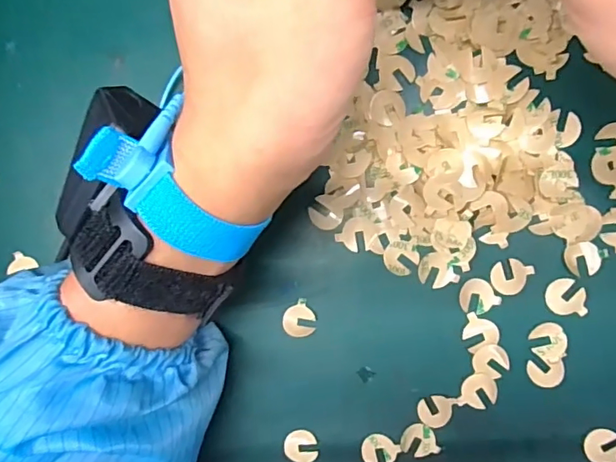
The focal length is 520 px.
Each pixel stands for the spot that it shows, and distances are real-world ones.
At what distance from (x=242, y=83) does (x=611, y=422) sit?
0.230 meters

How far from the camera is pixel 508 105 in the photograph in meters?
0.243

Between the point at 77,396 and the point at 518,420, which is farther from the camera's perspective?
the point at 518,420

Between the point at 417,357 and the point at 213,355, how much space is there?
0.100 m

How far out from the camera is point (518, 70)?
9.49 inches

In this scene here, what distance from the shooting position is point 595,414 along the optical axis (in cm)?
24.3

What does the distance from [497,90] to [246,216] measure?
0.453 ft

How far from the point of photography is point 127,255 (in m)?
0.191

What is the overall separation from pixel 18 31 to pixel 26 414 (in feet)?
0.676

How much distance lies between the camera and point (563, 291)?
24.3cm

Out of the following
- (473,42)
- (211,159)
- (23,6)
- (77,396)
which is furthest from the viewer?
(23,6)

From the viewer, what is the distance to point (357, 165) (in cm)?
25.8

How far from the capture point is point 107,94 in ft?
0.737

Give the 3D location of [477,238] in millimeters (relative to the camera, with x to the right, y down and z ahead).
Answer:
(83, 3, 251)

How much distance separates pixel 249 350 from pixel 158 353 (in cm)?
6.1

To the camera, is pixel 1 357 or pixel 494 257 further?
pixel 494 257

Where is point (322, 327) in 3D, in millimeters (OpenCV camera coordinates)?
(8, 50, 265)

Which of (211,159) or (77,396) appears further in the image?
(77,396)

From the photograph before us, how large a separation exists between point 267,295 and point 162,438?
8.2cm

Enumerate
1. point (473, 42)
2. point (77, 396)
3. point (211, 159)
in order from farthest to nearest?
point (473, 42) → point (77, 396) → point (211, 159)

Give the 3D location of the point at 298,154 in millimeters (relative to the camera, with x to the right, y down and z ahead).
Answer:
(-3, -26, 175)

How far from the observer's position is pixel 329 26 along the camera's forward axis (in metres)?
0.151

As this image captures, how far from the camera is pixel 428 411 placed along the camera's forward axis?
0.256m
